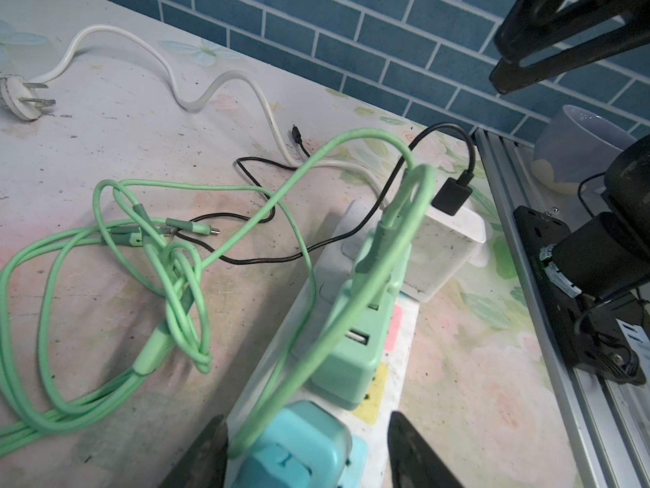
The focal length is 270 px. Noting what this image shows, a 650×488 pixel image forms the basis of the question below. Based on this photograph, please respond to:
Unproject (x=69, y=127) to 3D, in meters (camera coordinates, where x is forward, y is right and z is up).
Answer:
(0.246, -0.238, 0.101)

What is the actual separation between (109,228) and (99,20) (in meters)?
0.386

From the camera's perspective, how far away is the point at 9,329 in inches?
5.40

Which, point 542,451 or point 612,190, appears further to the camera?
point 612,190

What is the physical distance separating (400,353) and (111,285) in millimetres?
193

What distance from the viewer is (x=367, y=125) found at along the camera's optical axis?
419 millimetres

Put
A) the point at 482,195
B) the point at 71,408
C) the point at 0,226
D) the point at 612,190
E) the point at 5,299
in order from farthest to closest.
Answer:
the point at 482,195, the point at 612,190, the point at 0,226, the point at 5,299, the point at 71,408

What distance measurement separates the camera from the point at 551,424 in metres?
0.203

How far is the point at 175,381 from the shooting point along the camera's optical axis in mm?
146

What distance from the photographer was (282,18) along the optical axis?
477mm

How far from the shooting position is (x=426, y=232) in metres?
0.191

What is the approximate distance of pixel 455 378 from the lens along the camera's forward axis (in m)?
0.202

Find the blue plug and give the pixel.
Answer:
(297, 454)

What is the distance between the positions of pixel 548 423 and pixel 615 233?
0.558ft

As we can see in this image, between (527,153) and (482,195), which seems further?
(527,153)

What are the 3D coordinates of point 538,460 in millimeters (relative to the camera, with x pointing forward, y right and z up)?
(183, 143, -135)

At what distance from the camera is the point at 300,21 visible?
47.6 cm

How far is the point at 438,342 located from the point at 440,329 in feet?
0.039
